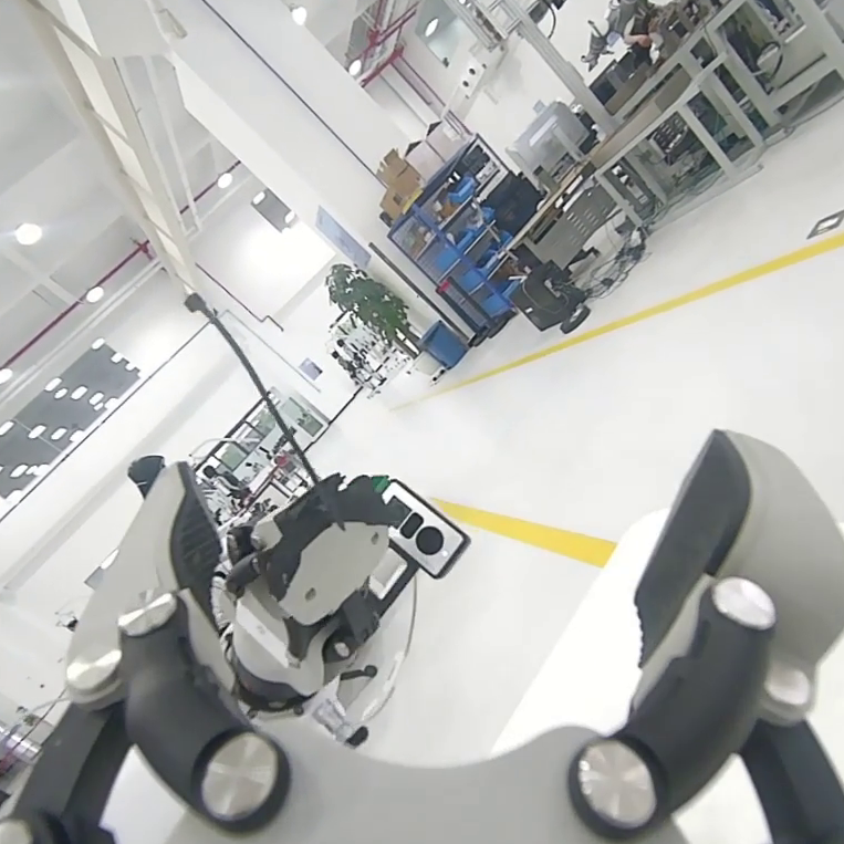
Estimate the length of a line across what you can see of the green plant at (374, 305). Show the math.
Actual size ≈ 114.4 cm
Edges: (329, 273), (413, 333)
Size in pixels = √((413 - 329)² + (333 - 273)²) = 103 px
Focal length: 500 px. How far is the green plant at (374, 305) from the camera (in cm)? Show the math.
Distance from the camera = focal length × actual size / size in pixels = 500 × 114.4 / 103 = 555.3 cm
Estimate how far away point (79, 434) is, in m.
6.90
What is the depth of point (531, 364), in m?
3.76
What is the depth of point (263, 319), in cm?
752.1
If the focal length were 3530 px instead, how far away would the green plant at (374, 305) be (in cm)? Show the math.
Distance from the camera = focal length × actual size / size in pixels = 3530 × 114.4 / 103 = 3920.7 cm
